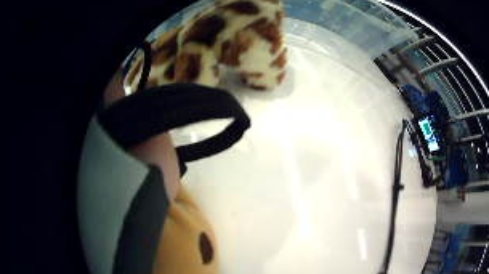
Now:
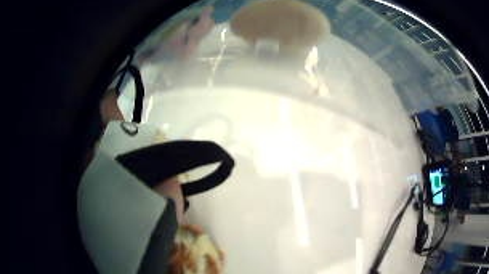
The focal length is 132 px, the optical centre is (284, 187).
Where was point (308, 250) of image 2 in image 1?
[312, 102]
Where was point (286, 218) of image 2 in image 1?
[292, 83]
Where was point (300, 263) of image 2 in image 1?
[308, 108]
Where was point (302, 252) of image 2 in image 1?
[307, 101]
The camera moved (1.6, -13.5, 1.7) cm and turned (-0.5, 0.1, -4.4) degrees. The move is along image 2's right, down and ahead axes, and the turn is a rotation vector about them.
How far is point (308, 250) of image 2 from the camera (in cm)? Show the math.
In image 1: (312, 102)
Lens distortion: too large to triangulate
Depth: about 9.6 cm
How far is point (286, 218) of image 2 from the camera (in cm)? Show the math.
In image 1: (292, 83)
Lens distortion: too large to triangulate
Depth: about 9.4 cm
